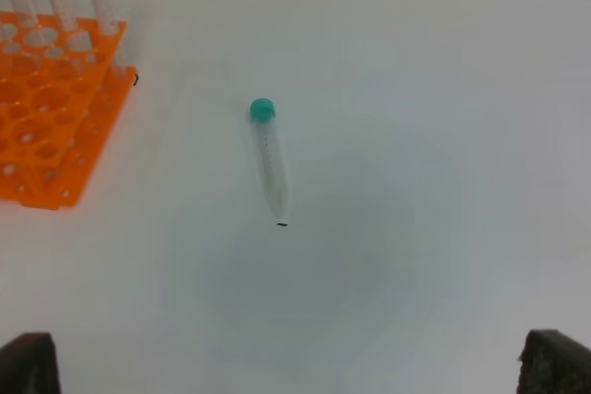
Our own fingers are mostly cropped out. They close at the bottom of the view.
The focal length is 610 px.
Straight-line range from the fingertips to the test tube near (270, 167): 39.5cm.
